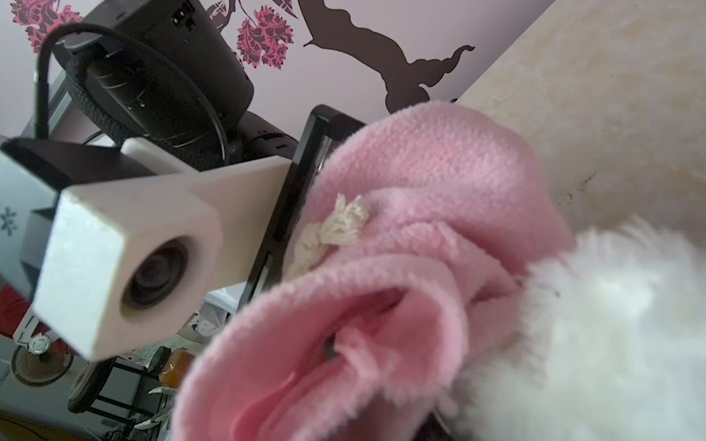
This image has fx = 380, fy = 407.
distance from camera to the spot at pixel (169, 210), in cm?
8.7
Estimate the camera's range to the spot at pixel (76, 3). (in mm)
510
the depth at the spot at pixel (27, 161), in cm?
8.5
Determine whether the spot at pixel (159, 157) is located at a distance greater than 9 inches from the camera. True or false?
false
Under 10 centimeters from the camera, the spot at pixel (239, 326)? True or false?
true
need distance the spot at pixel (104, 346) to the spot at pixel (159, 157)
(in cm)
5.2
